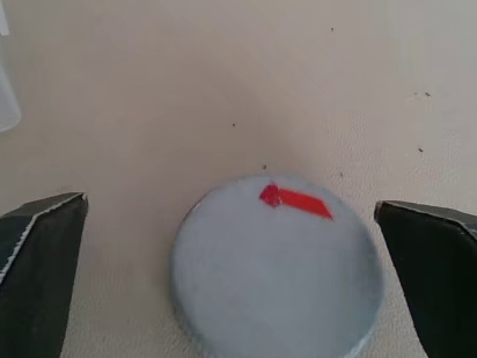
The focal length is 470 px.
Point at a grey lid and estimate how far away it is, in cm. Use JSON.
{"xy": [277, 289], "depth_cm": 9.6}
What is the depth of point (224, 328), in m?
0.092
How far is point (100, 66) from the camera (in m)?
0.144
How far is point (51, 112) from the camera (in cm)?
13.3
